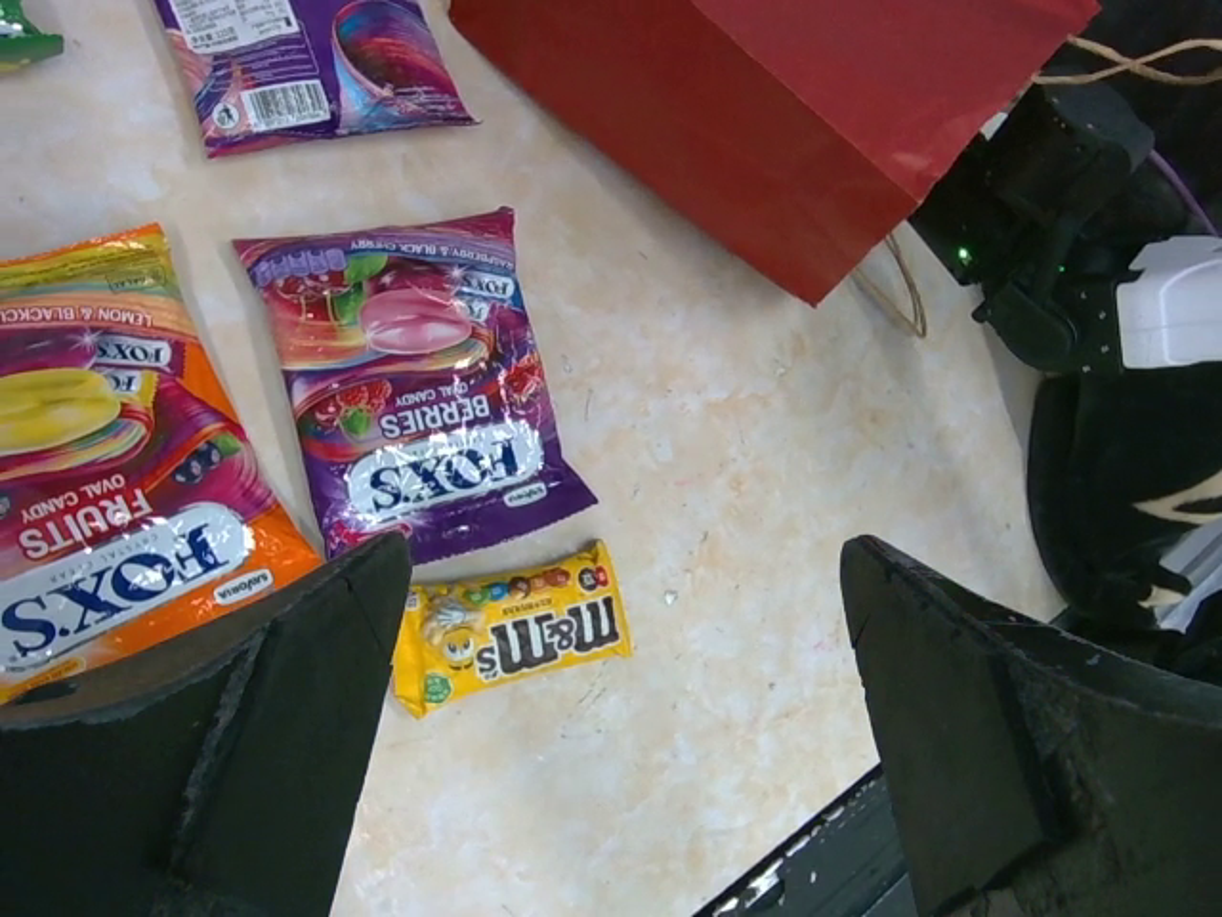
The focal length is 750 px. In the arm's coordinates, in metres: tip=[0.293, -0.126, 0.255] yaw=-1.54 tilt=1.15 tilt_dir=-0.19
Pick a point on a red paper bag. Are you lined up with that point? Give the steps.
Red paper bag: at (795, 123)
Where the gripper would land if lowered straight down: (413, 601)
Gap right in the picture ≈ 0.119 m
Gap up in the picture ≈ 0.196 m
Picture right, in the arm's axes = (cos(yaw), sin(yaw)) = (cos(-1.54), sin(-1.54)) = (0.031, -1.000)
Picture up, in the arm's axes = (-sin(yaw), cos(yaw)) = (1.000, 0.031)
Move = gap right * picture right + gap up * picture up = 0.119 * (0.031, -1.000) + 0.196 * (1.000, 0.031) = (0.200, -0.113) m
Target = tip + move = (0.293, -0.126) + (0.200, -0.113) = (0.493, -0.239) m
Length of the move = sqrt(0.200^2 + (-0.113)^2) = 0.230 m
Lined up (within 0.02 m)? 0.230 >= 0.02, so no
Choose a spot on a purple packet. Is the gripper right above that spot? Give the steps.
Purple packet: at (277, 71)
Where the gripper would land if lowered straight down: (413, 601)
Gap right in the picture ≈ -0.086 m
Gap up in the picture ≈ 0.237 m
Picture right, in the arm's axes = (cos(yaw), sin(yaw)) = (cos(-1.54), sin(-1.54)) = (0.031, -1.000)
Picture up, in the arm's axes = (-sin(yaw), cos(yaw)) = (1.000, 0.031)
Move = gap right * picture right + gap up * picture up = -0.086 * (0.031, -1.000) + 0.237 * (1.000, 0.031) = (0.234, 0.093) m
Target = tip + move = (0.293, -0.126) + (0.234, 0.093) = (0.527, -0.033) m
Length of the move = sqrt(0.234^2 + 0.093^2) = 0.252 m
Lined up (within 0.02 m)? 0.252 >= 0.02, so no
